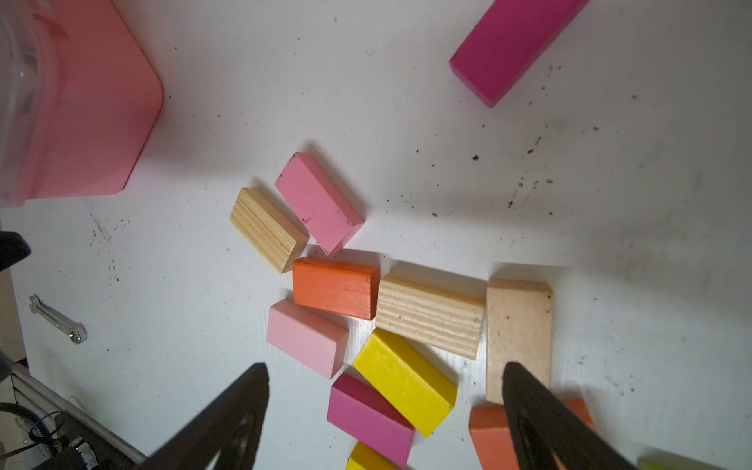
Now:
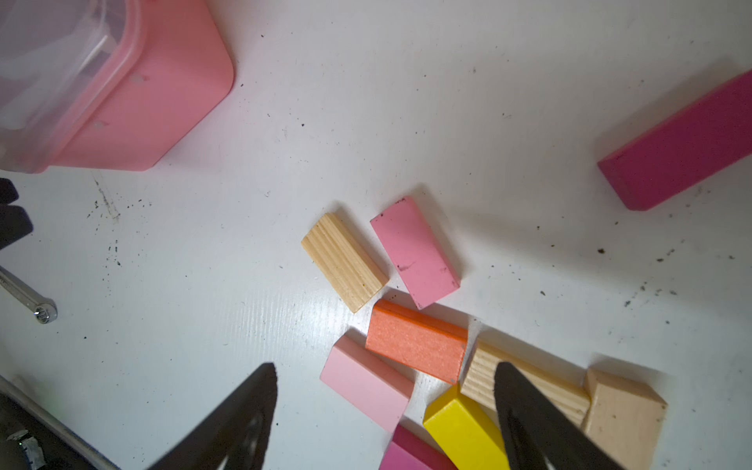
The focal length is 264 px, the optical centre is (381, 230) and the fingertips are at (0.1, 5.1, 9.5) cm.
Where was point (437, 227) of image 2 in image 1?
[336, 176]
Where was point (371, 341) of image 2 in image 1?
[298, 295]
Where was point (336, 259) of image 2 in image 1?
[257, 227]
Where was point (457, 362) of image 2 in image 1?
[367, 298]
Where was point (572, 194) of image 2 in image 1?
[439, 109]
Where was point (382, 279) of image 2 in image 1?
[299, 237]
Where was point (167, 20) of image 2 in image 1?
[81, 52]
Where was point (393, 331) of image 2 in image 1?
[312, 281]
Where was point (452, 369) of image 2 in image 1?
[364, 305]
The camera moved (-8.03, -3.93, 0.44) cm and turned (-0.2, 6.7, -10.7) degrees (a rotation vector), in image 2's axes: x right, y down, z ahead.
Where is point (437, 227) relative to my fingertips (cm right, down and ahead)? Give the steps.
In image 1: (336, 176)
Lens distortion: small
With the camera's turn undone = (336, 176) rotated by (0.2, -6.7, 10.7) degrees = (315, 163)
Disparity in x = 315 - 437 = -122 px
Pixels from centre = 315 - 381 = -66 px
Depth = (focal length * move right - pixels from centre * move ahead) / disparity = (264 * (-8.03) - (-66) * 0.44) / (-122) = (-2119.92 - (-29.04)) / (-122) = -2090.88 / (-122) = 17.1 cm
Right of the camera = (x - centre x) * depth / focal length = (437 - 381) * 17.1 / 264 = 3.6 cm
Down from the camera = (y - centre y) * depth / focal length = (227 - 230) * 17.1 / 264 = -0.2 cm
From the fingertips = (right, down, depth) - fingertips = (3.6, -0.2, 17.1) - (0.1, 5.1, 9.5) = (3.5, -5.3, 7.6) cm
Between the fingers? no
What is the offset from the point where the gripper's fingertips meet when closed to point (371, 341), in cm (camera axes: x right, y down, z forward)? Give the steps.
In image 1: (298, 295)
Lens distortion: small
With the camera's turn undone = (298, 295) rotated by (0.2, -6.7, 10.7) degrees = (252, 277)
Disparity in x = 252 - 371 = -119 px
Pixels from centre = 252 - 381 = -129 px
Depth = (focal length * move right - pixels from centre * move ahead) / disparity = (264 * (-8.03) - (-129) * 0.44) / (-119) = (-2119.92 - (-56.76)) / (-119) = -2063.16 / (-119) = 17.3 cm
Right of the camera: about -0.6 cm
Down from the camera: about 6.8 cm
From the fingertips = (right, down, depth) - fingertips = (-0.6, 6.8, 17.3) - (0.1, 5.1, 9.5) = (-0.7, 1.7, 7.8) cm
Between the fingers? no
